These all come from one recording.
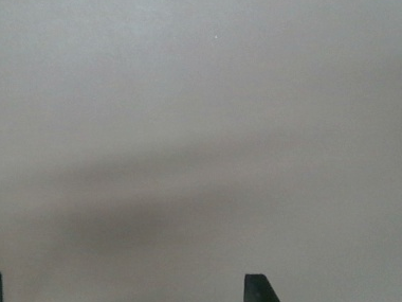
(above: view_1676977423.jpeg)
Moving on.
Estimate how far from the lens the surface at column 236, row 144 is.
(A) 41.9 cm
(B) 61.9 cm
(B) 61.9 cm
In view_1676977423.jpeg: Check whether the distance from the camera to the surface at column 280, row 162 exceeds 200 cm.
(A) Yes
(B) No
(B) No
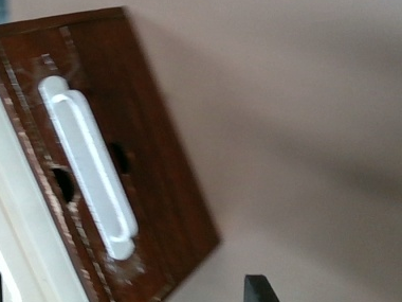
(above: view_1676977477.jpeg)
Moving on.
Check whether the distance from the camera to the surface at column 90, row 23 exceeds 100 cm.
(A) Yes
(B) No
(B) No
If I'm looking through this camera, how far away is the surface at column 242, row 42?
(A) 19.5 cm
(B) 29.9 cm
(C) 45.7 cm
(C) 45.7 cm
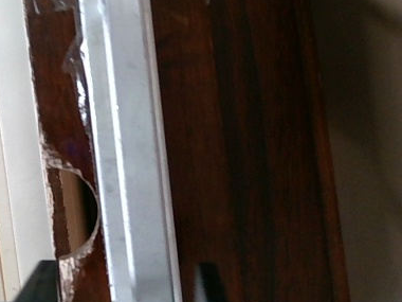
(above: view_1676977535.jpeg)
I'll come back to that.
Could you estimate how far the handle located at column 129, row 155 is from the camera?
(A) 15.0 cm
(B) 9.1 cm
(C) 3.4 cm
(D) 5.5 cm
(A) 15.0 cm
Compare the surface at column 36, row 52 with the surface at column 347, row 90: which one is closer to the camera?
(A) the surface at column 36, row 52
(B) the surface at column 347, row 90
(A) the surface at column 36, row 52
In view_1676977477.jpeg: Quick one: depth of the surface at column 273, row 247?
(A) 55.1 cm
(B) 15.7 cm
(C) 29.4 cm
(A) 55.1 cm
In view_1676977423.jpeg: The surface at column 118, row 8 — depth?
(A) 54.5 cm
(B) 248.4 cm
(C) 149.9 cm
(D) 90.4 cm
(A) 54.5 cm
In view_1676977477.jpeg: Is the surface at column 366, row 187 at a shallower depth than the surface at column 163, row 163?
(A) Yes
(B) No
(A) Yes
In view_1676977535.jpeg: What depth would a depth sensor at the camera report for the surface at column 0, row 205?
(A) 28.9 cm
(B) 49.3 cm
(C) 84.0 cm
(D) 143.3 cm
(A) 28.9 cm
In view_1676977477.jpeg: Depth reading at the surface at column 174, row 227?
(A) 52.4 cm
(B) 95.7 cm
(A) 52.4 cm
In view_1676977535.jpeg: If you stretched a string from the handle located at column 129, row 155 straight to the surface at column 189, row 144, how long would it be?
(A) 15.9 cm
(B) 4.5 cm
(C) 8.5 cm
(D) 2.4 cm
(B) 4.5 cm
